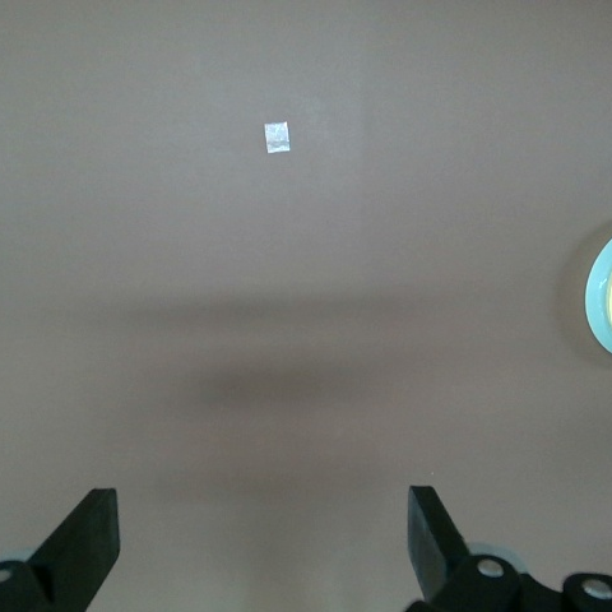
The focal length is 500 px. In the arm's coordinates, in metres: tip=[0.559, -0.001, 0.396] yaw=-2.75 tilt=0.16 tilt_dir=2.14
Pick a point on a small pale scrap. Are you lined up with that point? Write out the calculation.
Small pale scrap: at (278, 140)
Where the gripper would land: (274, 280)
Offset right in the picture: about 0.009 m
Offset up in the picture: about 0.149 m
Picture right, in the arm's axes = (cos(yaw), sin(yaw)) = (cos(-2.75), sin(-2.75)) = (-0.924, -0.382)
Picture up, in the arm's axes = (-sin(yaw), cos(yaw)) = (0.382, -0.924)
Move = offset right * picture right + offset up * picture up = 0.009 * (-0.924, -0.382) + 0.149 * (0.382, -0.924) = (0.049, -0.141) m
New position = tip + move = (0.559, -0.001) + (0.049, -0.141) = (0.608, -0.142) m
Length of the move = sqrt(0.049^2 + (-0.141)^2) = 0.149 m
Lined up (within 0.02 m)? 0.149 >= 0.02, so no
